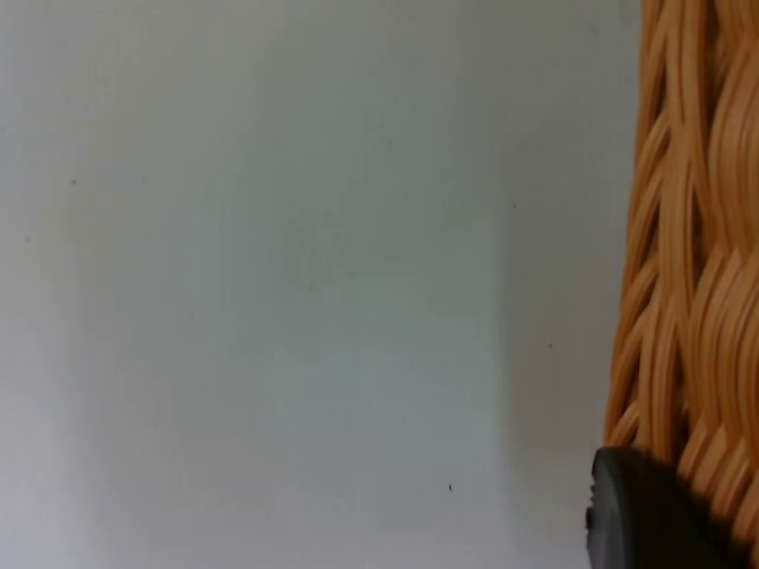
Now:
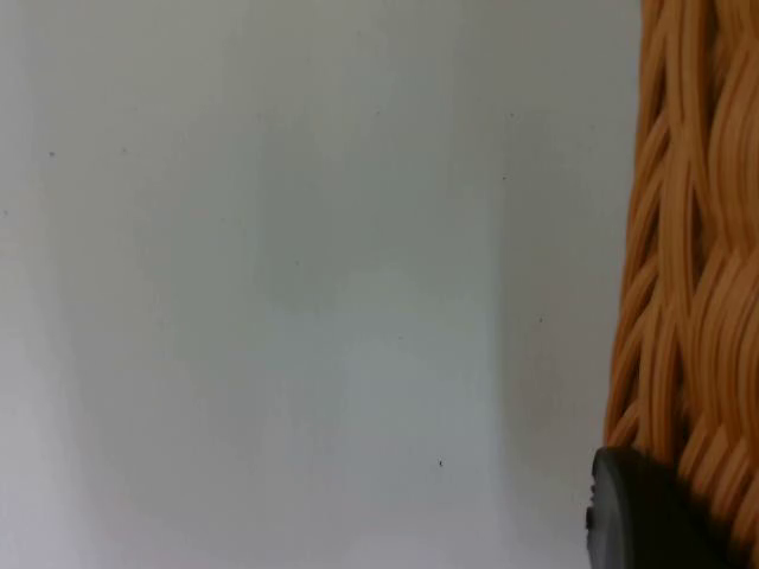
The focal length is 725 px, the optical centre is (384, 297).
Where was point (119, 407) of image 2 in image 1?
[133, 429]
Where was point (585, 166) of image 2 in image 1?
[594, 194]
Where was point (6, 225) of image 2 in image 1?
[28, 250]
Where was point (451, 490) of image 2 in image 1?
[460, 514]
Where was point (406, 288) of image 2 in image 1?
[416, 313]
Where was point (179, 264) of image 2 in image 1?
[195, 289]
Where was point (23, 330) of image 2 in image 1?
[41, 352]
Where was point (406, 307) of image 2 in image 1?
[416, 332]
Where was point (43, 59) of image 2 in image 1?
[66, 90]
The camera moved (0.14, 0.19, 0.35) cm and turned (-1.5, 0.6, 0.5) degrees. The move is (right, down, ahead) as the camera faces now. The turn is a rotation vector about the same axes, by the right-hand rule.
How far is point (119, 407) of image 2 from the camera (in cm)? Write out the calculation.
Same point in image 1: (133, 429)
Lens distortion: small
Without the rotation = (133, 429) rotated by (1.5, -0.6, -0.5) degrees = (127, 412)
Disparity in x = 127 - 119 = 8 px, too small to triangulate
Depth by eye: about 22.2 cm
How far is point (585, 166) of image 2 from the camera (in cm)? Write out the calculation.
Same point in image 1: (594, 194)
Lens distortion: small
Without the rotation = (594, 194) rotated by (1.5, -0.6, -0.5) degrees = (586, 173)
Disparity in y = 173 - 166 = 7 px, too small to triangulate
Depth by eye: about 28.1 cm
